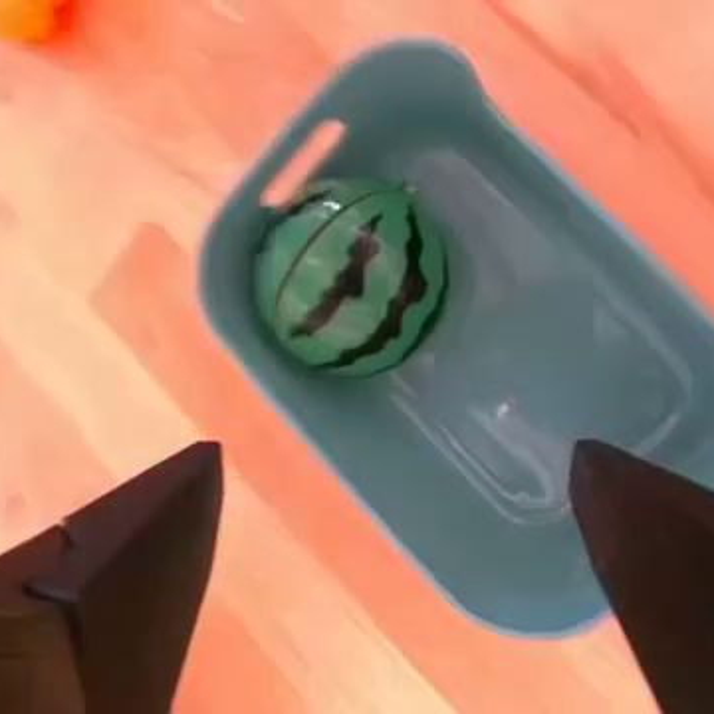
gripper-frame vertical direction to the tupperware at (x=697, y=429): Down.
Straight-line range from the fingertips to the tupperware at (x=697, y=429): 129 mm.
